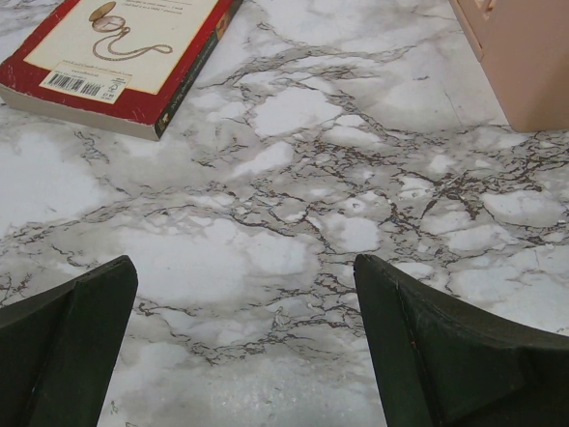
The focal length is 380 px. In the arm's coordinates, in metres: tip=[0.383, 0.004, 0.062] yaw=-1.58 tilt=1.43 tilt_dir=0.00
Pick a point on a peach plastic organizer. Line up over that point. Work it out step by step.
Peach plastic organizer: pixel (514, 20)
Where the gripper would land: (258, 304)
Gap right in the picture ~ 0.156 m
Gap up in the picture ~ 0.146 m
Picture right, in the arm's axes = (cos(yaw), sin(yaw)) = (cos(-1.58), sin(-1.58)) = (-0.009, -1.000)
Picture up, in the arm's axes = (-sin(yaw), cos(yaw)) = (1.000, -0.009)
Move = gap right * picture right + gap up * picture up = 0.156 * (-0.009, -1.000) + 0.146 * (1.000, -0.009) = (0.145, -0.157) m
New position = tip + move = (0.383, 0.004) + (0.145, -0.157) = (0.528, -0.153) m
Length of the move = sqrt(0.145**2 + (-0.157)**2) = 0.214 m
Already lined up (within 0.02 m)? 0.214 >= 0.02, so no
